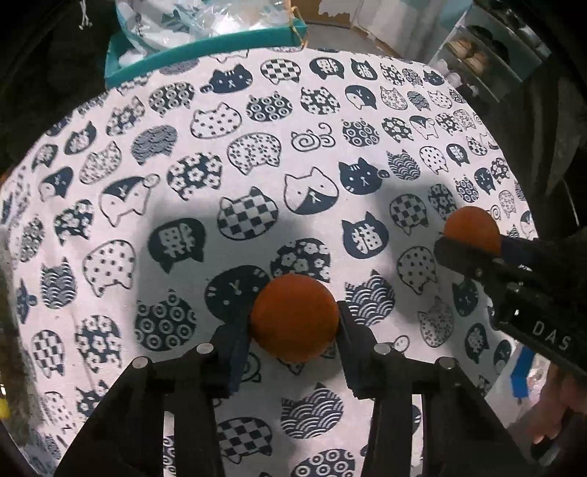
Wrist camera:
Camera-to-spot at (232, 75) range? [cm] -> 16
Camera-to-cat-print tablecloth at pixel (183, 183) range? [cm] -> 14
Camera-to-spot at (115, 356) range? [cm] -> 9
